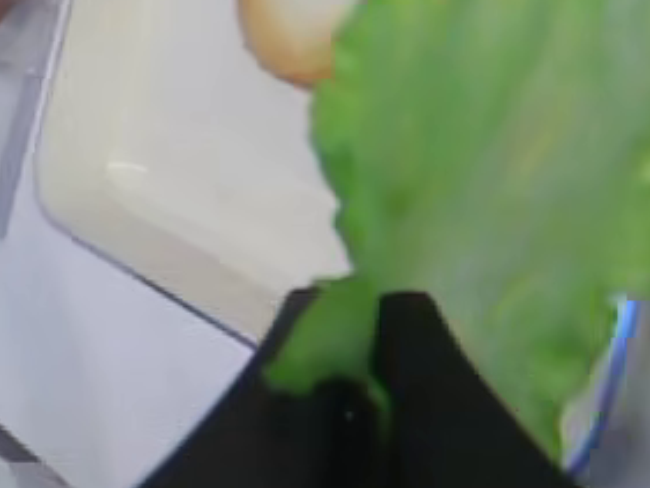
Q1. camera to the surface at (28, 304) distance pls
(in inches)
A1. around 18.6 inches

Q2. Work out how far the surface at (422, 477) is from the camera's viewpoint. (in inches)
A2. around 3.3 inches

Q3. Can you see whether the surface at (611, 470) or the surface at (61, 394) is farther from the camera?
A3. the surface at (61, 394)

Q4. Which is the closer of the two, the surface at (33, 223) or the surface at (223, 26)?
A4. the surface at (223, 26)

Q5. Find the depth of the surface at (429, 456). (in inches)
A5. around 3.4 inches

